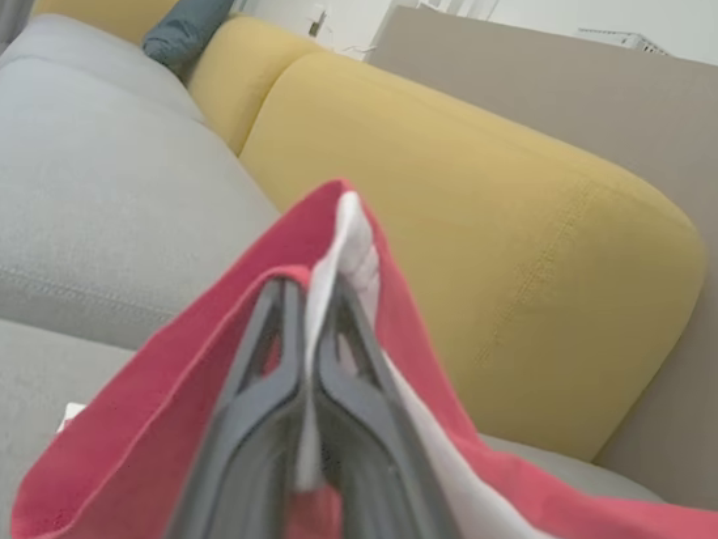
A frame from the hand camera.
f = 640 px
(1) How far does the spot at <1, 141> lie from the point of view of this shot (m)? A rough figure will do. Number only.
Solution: 0.80
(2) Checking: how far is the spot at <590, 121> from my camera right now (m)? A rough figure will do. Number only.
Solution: 1.16
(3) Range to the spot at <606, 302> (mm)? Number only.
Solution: 791
